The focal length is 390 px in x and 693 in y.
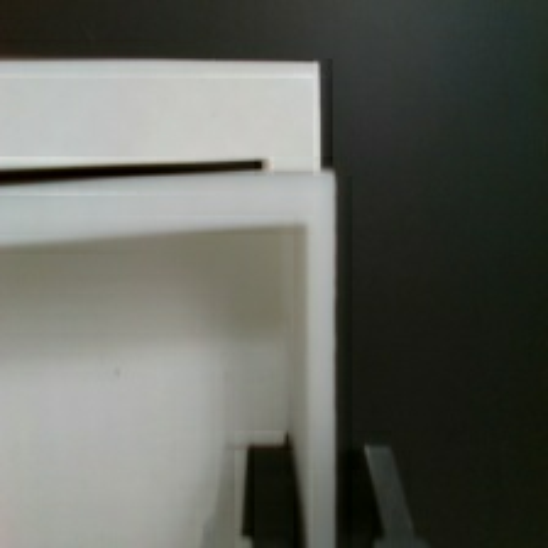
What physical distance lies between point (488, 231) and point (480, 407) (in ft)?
0.170

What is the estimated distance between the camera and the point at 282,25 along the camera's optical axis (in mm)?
172

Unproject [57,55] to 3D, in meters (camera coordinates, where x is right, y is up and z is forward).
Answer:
(-0.090, 0.049, 0.159)

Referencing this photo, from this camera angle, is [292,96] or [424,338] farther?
[424,338]

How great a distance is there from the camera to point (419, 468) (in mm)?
199

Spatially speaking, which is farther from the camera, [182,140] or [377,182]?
[377,182]

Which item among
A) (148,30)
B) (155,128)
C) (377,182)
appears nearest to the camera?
(155,128)

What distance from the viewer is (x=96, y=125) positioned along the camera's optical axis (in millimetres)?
136

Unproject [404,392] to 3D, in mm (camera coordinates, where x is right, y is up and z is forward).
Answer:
(64, -35, 195)

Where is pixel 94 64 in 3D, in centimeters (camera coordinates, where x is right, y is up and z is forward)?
(-6.3, 4.0, 13.4)

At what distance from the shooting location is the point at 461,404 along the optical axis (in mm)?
200

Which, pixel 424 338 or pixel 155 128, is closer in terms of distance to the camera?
pixel 155 128

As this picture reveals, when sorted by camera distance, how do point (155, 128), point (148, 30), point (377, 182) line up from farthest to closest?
point (377, 182) > point (148, 30) > point (155, 128)

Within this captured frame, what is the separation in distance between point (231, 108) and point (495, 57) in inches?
5.25

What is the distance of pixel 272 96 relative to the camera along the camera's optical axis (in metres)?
0.145

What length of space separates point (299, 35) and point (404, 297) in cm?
8.7

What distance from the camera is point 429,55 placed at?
183 mm

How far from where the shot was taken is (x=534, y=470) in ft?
0.691

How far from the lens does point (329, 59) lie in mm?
176

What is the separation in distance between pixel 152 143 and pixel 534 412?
0.207 meters

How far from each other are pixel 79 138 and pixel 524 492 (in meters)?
0.237

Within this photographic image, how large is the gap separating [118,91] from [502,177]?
178 millimetres

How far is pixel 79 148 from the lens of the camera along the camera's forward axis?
0.444 ft
